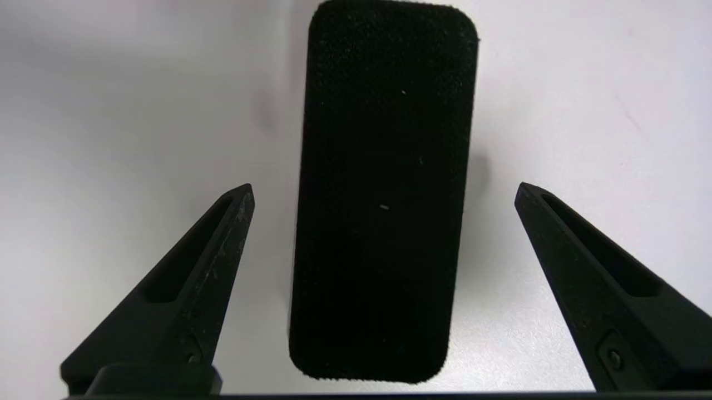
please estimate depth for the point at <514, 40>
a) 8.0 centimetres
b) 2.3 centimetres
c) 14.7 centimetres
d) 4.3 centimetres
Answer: c) 14.7 centimetres
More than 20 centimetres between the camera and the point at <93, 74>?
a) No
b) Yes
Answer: a) No
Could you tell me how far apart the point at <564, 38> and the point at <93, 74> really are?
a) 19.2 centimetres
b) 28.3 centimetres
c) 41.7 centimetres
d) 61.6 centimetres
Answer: a) 19.2 centimetres
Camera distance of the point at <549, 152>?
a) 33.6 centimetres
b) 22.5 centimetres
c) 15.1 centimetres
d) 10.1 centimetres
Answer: c) 15.1 centimetres
